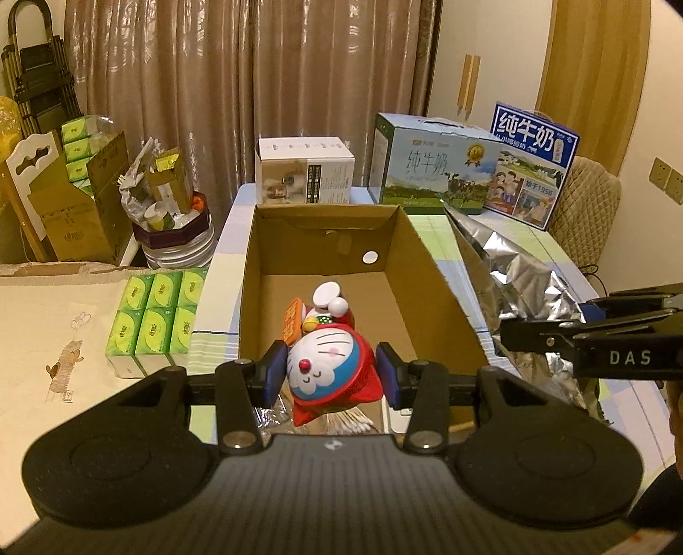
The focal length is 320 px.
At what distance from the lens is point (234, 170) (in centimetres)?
155.6

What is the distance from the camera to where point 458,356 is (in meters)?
0.303

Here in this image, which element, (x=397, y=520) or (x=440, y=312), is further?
(x=440, y=312)

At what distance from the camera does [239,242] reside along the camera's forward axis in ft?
1.877

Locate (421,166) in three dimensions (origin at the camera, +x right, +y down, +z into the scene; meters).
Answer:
(0.182, -0.219, 0.625)

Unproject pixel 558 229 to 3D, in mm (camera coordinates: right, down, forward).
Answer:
(710, -133, 816)

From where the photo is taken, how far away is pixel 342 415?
12.50 inches

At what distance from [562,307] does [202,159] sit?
1.682 meters

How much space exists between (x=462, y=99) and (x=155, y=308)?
1221 millimetres

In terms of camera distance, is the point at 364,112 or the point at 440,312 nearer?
the point at 440,312

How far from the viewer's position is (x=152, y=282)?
0.723 m

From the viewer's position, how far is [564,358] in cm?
12.8

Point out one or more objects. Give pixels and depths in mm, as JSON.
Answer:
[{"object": "toy", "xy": [331, 367], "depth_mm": 131}, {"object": "cardboard box", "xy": [431, 273], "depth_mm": 367}]

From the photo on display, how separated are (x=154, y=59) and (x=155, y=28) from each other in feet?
0.552

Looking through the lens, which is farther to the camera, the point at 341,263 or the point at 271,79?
the point at 271,79

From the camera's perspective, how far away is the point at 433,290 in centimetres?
36.4

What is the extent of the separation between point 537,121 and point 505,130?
90 mm

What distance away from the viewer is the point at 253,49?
1.143 meters
